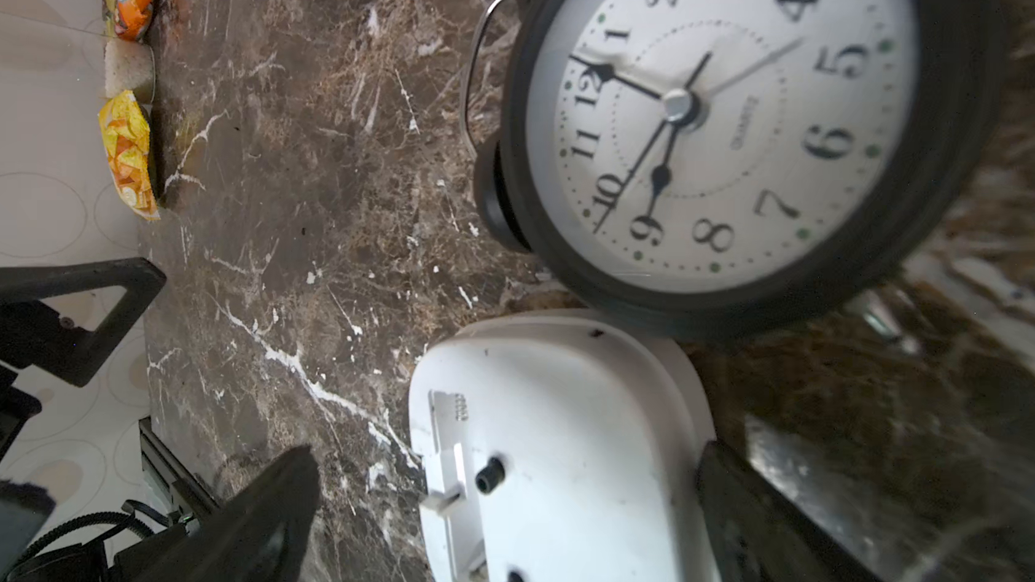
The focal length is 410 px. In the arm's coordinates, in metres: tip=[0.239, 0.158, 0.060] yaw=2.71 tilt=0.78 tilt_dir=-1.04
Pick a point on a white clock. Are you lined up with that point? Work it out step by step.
White clock: at (562, 441)
Going straight down, the gripper lands at: (541, 442)
Offset right in the picture ≈ 0.007 m
Offset up in the picture ≈ 0.002 m
Picture right, in the arm's axes = (cos(yaw), sin(yaw)) = (cos(2.71), sin(2.71)) = (-0.908, 0.418)
Picture up, in the arm's axes = (-sin(yaw), cos(yaw)) = (-0.418, -0.908)
Move = offset right × picture right + offset up × picture up = 0.007 × (-0.908, 0.418) + 0.002 × (-0.418, -0.908) = (-0.007, 0.001) m
Goal = tip + move = (0.239, 0.158) + (-0.007, 0.001) = (0.232, 0.159) m
Length of the move = √((-0.007)² + 0.001²) = 0.007 m
Lined up (within 0.02 m)? 0.007 < 0.02, so yes
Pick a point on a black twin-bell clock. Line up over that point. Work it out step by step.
Black twin-bell clock: at (741, 103)
Going straight down, the gripper lands at: (541, 442)
Offset right in the picture ≈ 0.043 m
Offset up in the picture ≈ 0.074 m
Picture right, in the arm's axes = (cos(yaw), sin(yaw)) = (cos(2.71), sin(2.71)) = (-0.908, 0.418)
Picture up, in the arm's axes = (-sin(yaw), cos(yaw)) = (-0.418, -0.908)
Move = offset right × picture right + offset up × picture up = 0.043 × (-0.908, 0.418) + 0.074 × (-0.418, -0.908) = (-0.070, -0.049) m
Goal = tip + move = (0.239, 0.158) + (-0.070, -0.049) = (0.169, 0.109) m
Length of the move = √((-0.070)² + (-0.049)²) = 0.085 m
Lined up before moving (within 0.02 m)? 0.085 ≥ 0.02, so no
